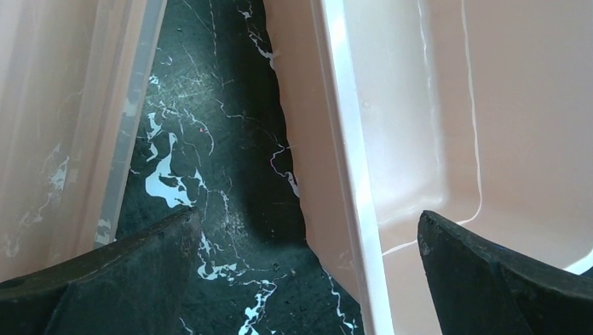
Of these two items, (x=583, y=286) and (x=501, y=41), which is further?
(x=501, y=41)

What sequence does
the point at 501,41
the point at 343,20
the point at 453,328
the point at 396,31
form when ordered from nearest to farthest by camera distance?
the point at 453,328
the point at 343,20
the point at 501,41
the point at 396,31

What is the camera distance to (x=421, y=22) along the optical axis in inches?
13.84

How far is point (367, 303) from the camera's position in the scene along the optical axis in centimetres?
18.9

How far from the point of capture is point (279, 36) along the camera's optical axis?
10.29 inches

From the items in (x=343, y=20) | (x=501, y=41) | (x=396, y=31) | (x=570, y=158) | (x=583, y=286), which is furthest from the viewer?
(x=396, y=31)

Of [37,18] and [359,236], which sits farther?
[37,18]

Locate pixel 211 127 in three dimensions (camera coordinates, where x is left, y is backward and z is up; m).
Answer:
(0.066, -0.292, 0.032)

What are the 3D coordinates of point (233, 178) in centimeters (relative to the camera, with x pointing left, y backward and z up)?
(5.0, -30.2, -0.9)

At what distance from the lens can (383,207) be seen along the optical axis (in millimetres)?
356

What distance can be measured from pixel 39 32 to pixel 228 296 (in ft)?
0.762

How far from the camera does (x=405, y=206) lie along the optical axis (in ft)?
1.198

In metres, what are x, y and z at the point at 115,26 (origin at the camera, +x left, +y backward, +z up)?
(0.125, -0.259, 0.098)

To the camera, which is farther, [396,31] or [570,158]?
[396,31]

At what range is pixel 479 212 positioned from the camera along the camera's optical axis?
343 millimetres

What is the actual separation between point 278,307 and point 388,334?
0.154 meters

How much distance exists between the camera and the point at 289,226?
0.325 m

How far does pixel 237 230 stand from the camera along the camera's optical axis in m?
0.307

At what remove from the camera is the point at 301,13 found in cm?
19.0

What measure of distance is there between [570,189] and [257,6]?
11.20 inches

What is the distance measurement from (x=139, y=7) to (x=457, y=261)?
264 mm

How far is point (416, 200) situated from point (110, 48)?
29.8 cm

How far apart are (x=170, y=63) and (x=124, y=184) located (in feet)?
0.311
